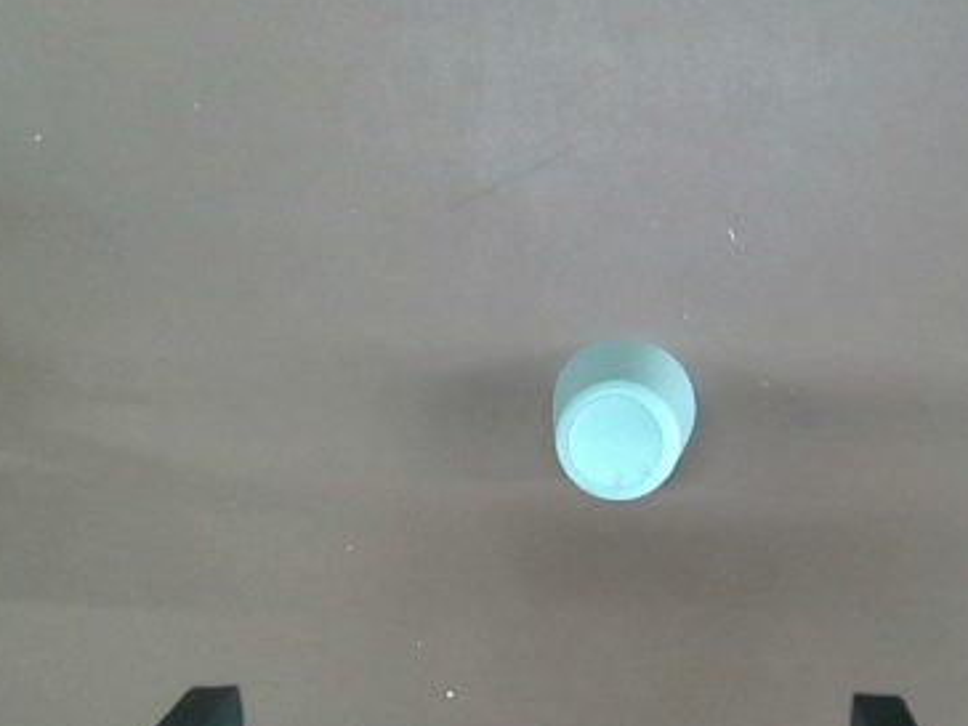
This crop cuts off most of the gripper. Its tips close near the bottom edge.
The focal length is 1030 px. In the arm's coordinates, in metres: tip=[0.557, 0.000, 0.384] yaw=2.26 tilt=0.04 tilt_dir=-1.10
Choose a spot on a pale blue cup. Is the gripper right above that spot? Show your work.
Pale blue cup: pixel (623, 392)
Spot straight below the gripper: (625, 405)
Error right in the image ≈ -0.001 m
Error up in the image ≈ 0.006 m
Image right, in the arm's axes = (cos(yaw), sin(yaw)) = (cos(2.26), sin(2.26)) = (-0.636, 0.772)
Image up, in the arm's axes = (-sin(yaw), cos(yaw)) = (-0.772, -0.636)
Move = error right * image right + error up * image up = -0.001 * (-0.636, 0.772) + 0.006 * (-0.772, -0.636) = (-0.004, -0.005) m
Goal = tip + move = (0.557, 0.000) + (-0.004, -0.005) = (0.553, -0.005) m
Distance to move = sqrt((-0.004)^2 + (-0.005)^2) = 0.006 m
Lined up (within 0.02 m)? 0.006 < 0.02, so yes
